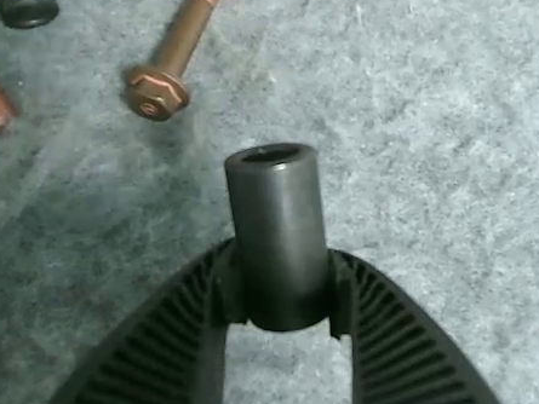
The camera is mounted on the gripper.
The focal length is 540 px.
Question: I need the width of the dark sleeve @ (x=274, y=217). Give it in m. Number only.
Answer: 0.019

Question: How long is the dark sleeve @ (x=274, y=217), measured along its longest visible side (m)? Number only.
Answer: 0.040

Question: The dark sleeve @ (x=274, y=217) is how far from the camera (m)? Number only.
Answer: 0.110

